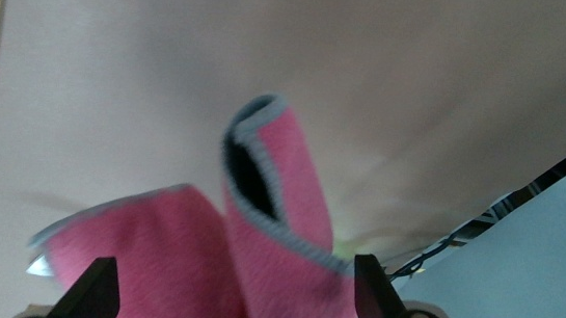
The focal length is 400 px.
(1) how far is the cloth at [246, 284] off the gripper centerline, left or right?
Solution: Maybe 0.4cm to the right.
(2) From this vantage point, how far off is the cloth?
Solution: 15.2cm or so.
